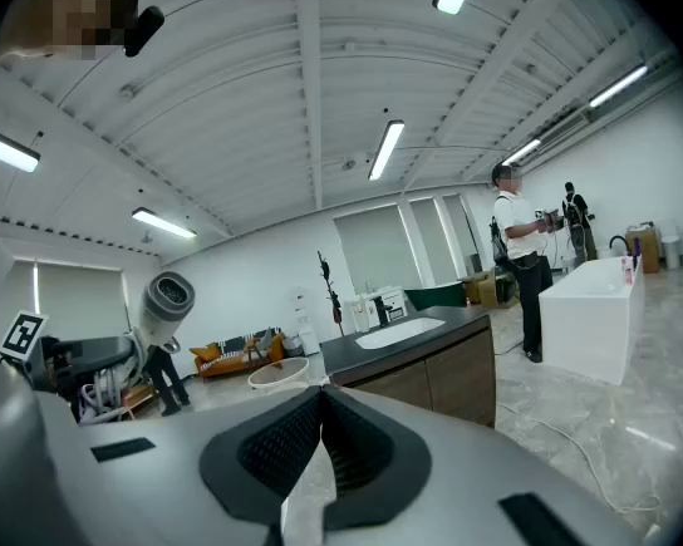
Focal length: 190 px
How far does the camera sit from the spot at pixel (224,147)?
1.7 m
How far is the spot at pixel (214,265) to the spot at pixel (216,375)?
2.3 m
Which one's further back, the spot at pixel (214,265) or the spot at pixel (251,350)?
the spot at pixel (214,265)
Which one is closer up, the spot at pixel (197,333) or the spot at pixel (173,160)?
the spot at pixel (173,160)
So how far away from us is the spot at pixel (216,375) in this picture?
2.9 m
Is the spot at pixel (209,271) more distant from the camera than 7 m?
no
Next, the distance between the spot at pixel (197,333) and the spot at pixel (224,147).
3.7 m
